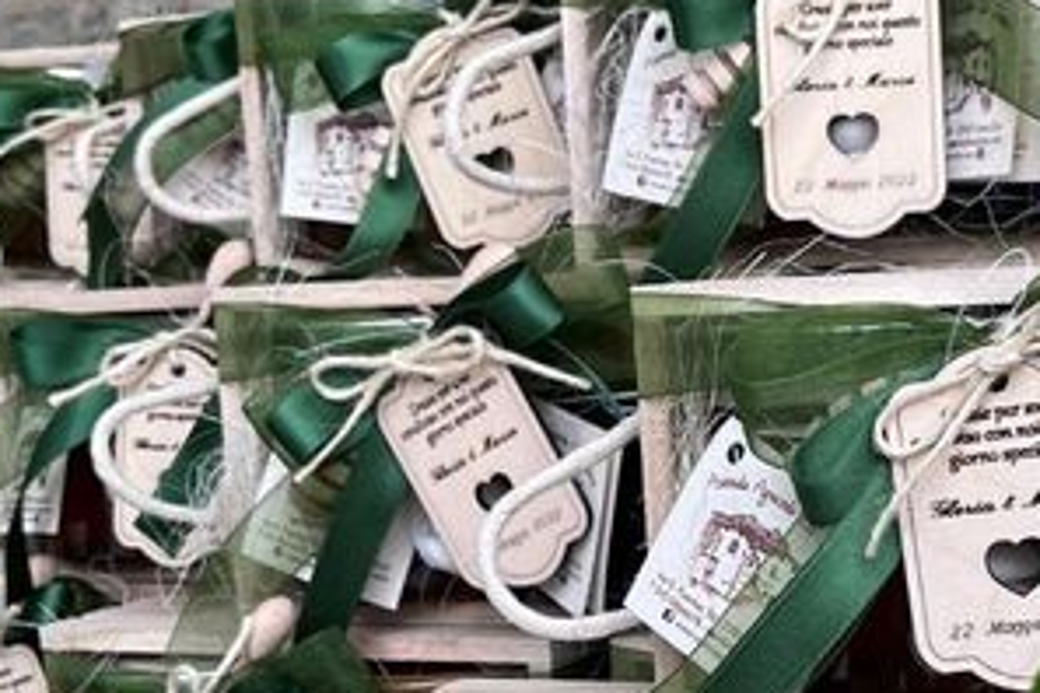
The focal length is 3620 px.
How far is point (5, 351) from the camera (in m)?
0.98
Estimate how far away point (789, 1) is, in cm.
78.3
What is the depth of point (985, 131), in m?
0.79
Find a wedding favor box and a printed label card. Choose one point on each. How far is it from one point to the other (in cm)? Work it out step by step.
Wedding favor box: pixel (894, 57), depth ≈ 78.3 cm
Printed label card: pixel (1020, 526), depth ≈ 71.9 cm
Difference in the image plane ≈ 9.4 cm
Depth difference = 78.3 - 71.9 = 6.4 cm
Total distance = sqrt(difference in the image plane^2 + depth difference^2) = sqrt(9.4^2 + 6.4^2) = 11.4 cm
